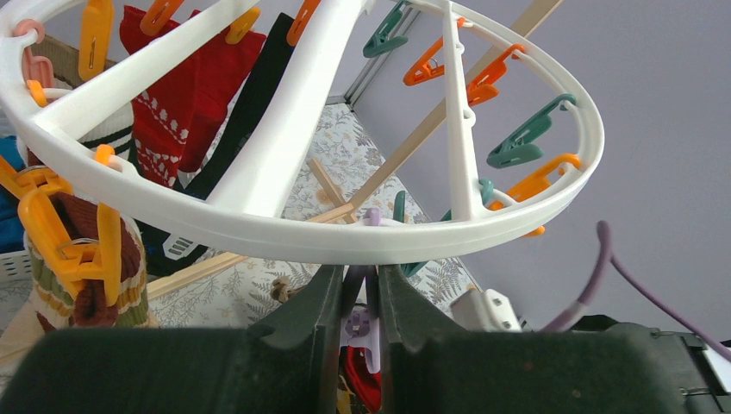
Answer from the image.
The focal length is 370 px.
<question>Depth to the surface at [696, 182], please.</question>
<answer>From the lens, the surface at [696, 182] is about 60.8 centimetres away.</answer>
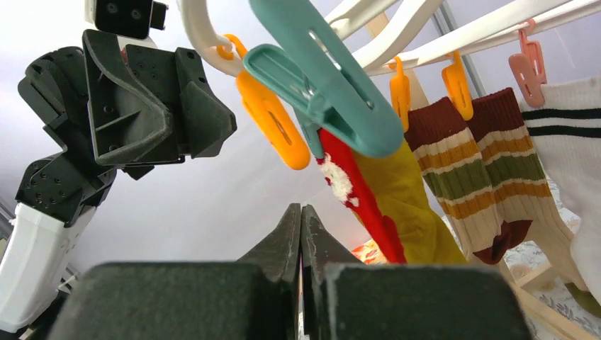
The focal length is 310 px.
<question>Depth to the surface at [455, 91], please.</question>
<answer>From the lens, the surface at [455, 91] is about 27.3 centimetres away.</answer>
